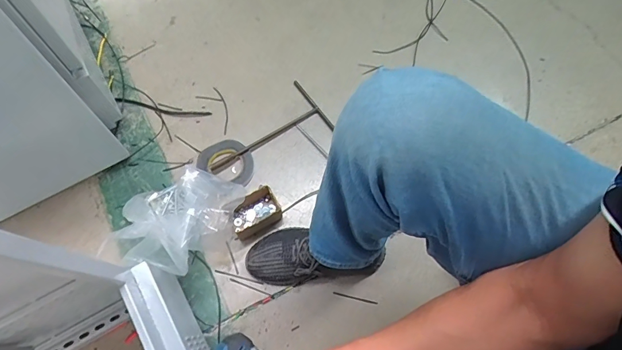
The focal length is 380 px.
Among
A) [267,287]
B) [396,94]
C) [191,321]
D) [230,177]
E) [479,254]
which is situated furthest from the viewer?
[230,177]

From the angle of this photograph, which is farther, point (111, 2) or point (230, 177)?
point (111, 2)

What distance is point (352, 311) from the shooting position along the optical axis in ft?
2.494

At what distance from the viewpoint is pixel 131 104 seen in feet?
2.950

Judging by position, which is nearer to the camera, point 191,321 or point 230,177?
point 191,321

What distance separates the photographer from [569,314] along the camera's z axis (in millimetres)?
330

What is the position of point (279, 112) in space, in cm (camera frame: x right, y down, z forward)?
(-7.6, -15.0, 90.8)

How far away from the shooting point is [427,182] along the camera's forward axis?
31.7cm

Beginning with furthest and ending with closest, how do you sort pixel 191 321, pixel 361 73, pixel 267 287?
pixel 361 73 > pixel 267 287 > pixel 191 321

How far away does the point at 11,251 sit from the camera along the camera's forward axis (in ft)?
1.081

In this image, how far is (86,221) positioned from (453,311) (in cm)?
73.8

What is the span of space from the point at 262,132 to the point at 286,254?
12.04 inches

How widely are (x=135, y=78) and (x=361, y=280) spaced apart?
718 millimetres

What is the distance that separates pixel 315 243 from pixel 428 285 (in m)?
0.286

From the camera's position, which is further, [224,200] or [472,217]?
[224,200]

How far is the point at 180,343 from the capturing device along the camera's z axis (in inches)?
22.28

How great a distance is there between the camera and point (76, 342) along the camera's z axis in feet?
2.323

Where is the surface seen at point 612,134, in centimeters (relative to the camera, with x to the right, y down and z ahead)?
(76.3, -10.2, 95.2)

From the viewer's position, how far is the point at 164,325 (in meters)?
0.571

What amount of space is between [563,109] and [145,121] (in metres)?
1.052

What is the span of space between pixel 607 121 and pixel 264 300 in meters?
0.992

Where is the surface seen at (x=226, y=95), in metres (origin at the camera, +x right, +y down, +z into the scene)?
(-0.204, -0.193, 0.914)

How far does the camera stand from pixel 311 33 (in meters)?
1.031
